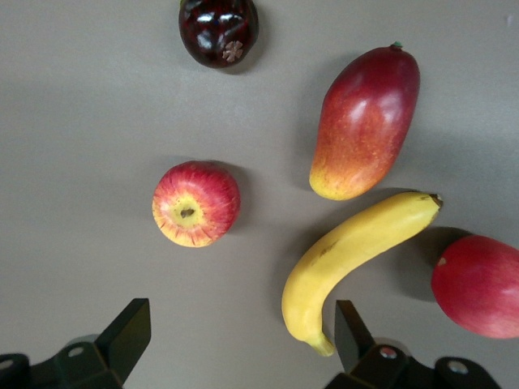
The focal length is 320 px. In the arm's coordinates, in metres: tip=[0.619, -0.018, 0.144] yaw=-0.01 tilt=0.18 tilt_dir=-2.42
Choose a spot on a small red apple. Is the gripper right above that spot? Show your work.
Small red apple: pixel (474, 284)
Going straight down, the gripper lands at: (272, 229)
Error right in the picture ≈ 0.157 m
Error up in the picture ≈ -0.019 m
Picture right, in the arm's axes = (cos(yaw), sin(yaw)) = (cos(-0.01), sin(-0.01)) = (1.000, -0.010)
Picture up, in the arm's axes = (-sin(yaw), cos(yaw)) = (0.010, 1.000)
Move = error right * picture right + error up * picture up = 0.157 * (1.000, -0.010) + (-0.019) * (0.010, 1.000) = (0.157, -0.021) m
Target = tip + move = (0.619, -0.018) + (0.157, -0.021) = (0.776, -0.039) m
Distance to move = sqrt(0.157^2 + (-0.021)^2) = 0.158 m
Lined up (within 0.02 m)? 0.158 >= 0.02, so no
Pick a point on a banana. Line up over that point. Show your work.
Banana: pixel (395, 219)
Going straight down, the gripper lands at: (272, 229)
Error right in the picture ≈ 0.106 m
Error up in the picture ≈ 0.022 m
Picture right, in the arm's axes = (cos(yaw), sin(yaw)) = (cos(-0.01), sin(-0.01)) = (1.000, -0.010)
Picture up, in the arm's axes = (-sin(yaw), cos(yaw)) = (0.010, 1.000)
Move = error right * picture right + error up * picture up = 0.106 * (1.000, -0.010) + 0.022 * (0.010, 1.000) = (0.106, 0.021) m
Target = tip + move = (0.619, -0.018) + (0.106, 0.021) = (0.725, 0.003) m
Distance to move = sqrt(0.106^2 + 0.021^2) = 0.108 m
Lined up before moving (within 0.02 m)? 0.108 >= 0.02, so no
